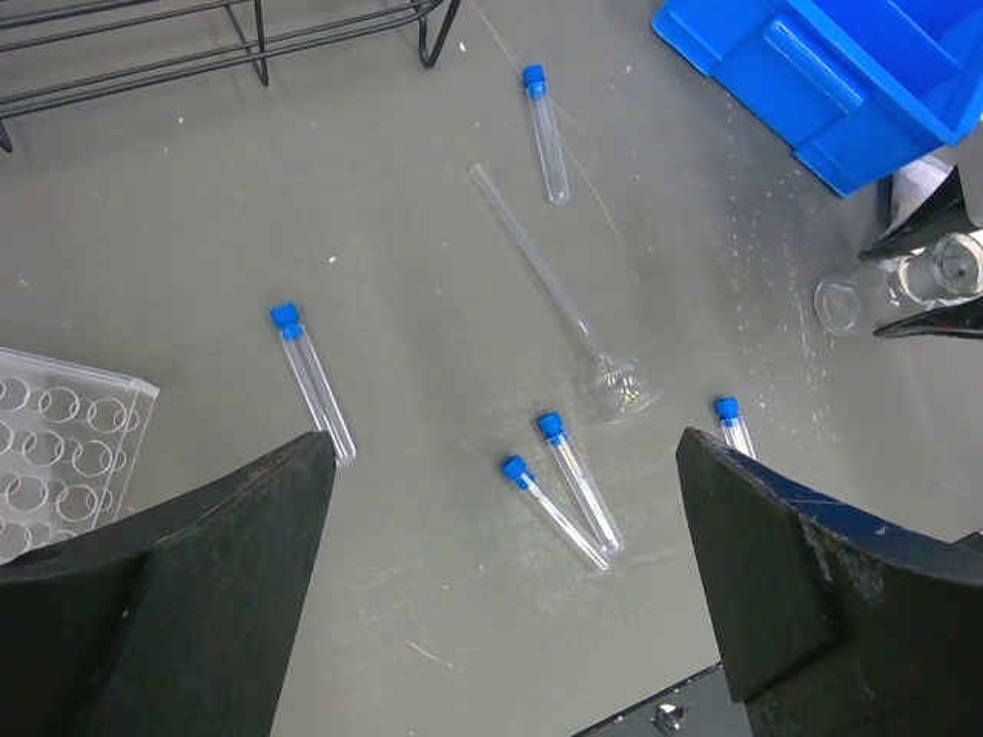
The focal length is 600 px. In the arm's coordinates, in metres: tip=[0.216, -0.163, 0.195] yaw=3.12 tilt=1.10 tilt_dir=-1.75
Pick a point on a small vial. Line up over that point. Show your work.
Small vial: pixel (284, 315)
Going straight down, the gripper lands at: (408, 473)
Gap right in the picture ≈ -0.067 m
Gap up in the picture ≈ 0.078 m
Picture right, in the arm's axes = (cos(yaw), sin(yaw)) = (cos(3.12), sin(3.12)) = (-1.000, 0.022)
Picture up, in the arm's axes = (-sin(yaw), cos(yaw)) = (-0.022, -1.000)
Move = gap right × picture right + gap up × picture up = -0.067 × (-1.000, 0.022) + 0.078 × (-0.022, -1.000) = (0.065, -0.079) m
Target = tip + move = (0.216, -0.163) + (0.065, -0.079) = (0.281, -0.242) m
Distance to move = √(0.065² + (-0.079)²) = 0.102 m
Lined up before moving (within 0.02 m)? 0.102 ≥ 0.02, so no
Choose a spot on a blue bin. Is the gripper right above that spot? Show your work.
Blue bin: pixel (868, 83)
Going straight down, the gripper lands at: (408, 473)
Gap right in the picture ≈ 0.250 m
Gap up in the picture ≈ 0.221 m
Picture right, in the arm's axes = (cos(yaw), sin(yaw)) = (cos(3.12), sin(3.12)) = (-1.000, 0.022)
Picture up, in the arm's axes = (-sin(yaw), cos(yaw)) = (-0.022, -1.000)
Move = gap right × picture right + gap up × picture up = 0.250 × (-1.000, 0.022) + 0.221 × (-0.022, -1.000) = (-0.255, -0.215) m
Target = tip + move = (0.216, -0.163) + (-0.255, -0.215) = (-0.039, -0.378) m
Distance to move = √((-0.255)² + (-0.215)²) = 0.334 m
Lined up (within 0.02 m)? 0.334 ≥ 0.02, so no
